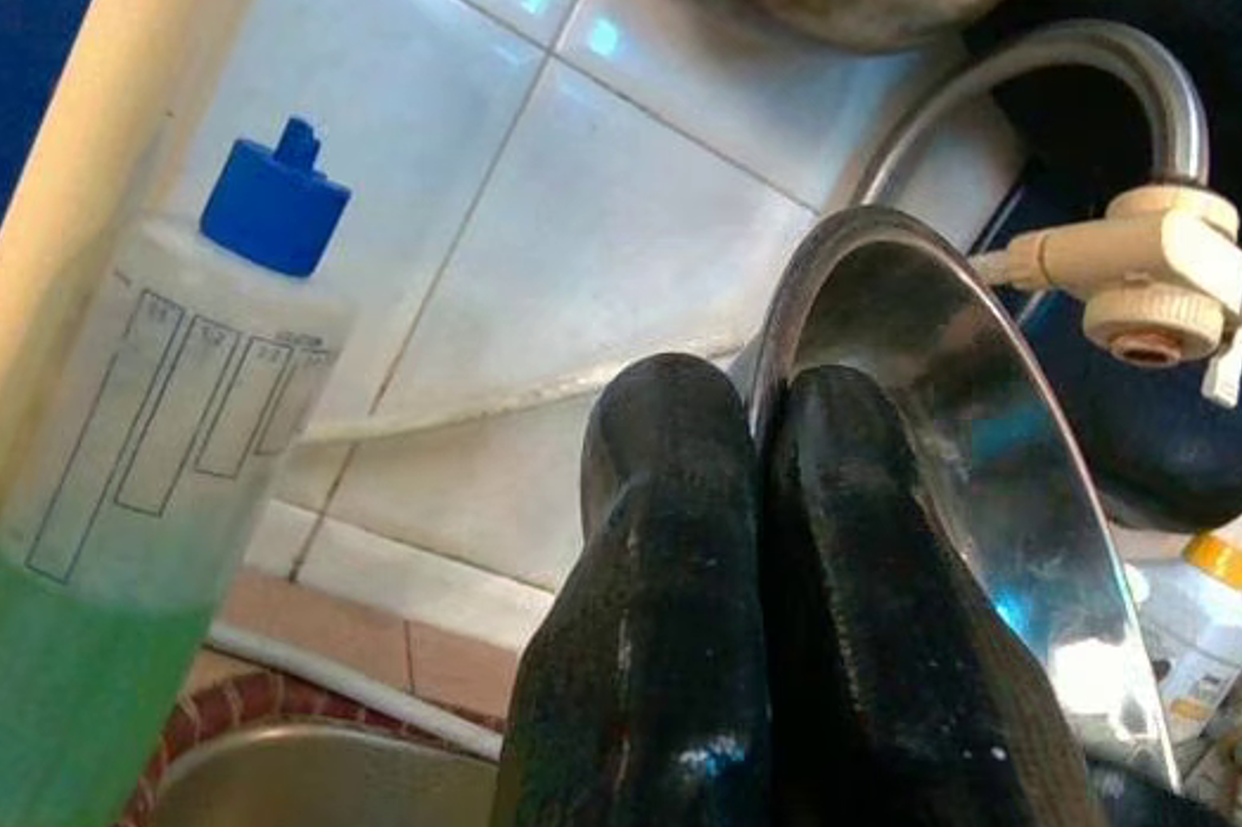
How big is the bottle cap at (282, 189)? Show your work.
Physical size ≈ 3.8 cm
Opposite edges: (248, 259), (313, 128)
Apparent size = √((313 − 248)² + (259 − 128)²) = 146 px
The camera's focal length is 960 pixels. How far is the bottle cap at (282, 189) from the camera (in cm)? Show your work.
Depth = focal length × physical size / apparent size = 960 × 3.8 / 146 = 25.0 cm
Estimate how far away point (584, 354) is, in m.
0.459
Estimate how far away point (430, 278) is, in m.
0.425
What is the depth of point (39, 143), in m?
0.202
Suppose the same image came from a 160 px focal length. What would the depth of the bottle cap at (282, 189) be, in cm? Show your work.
Depth = focal length × physical size / apparent size = 160 × 3.8 / 146 = 4.2 cm
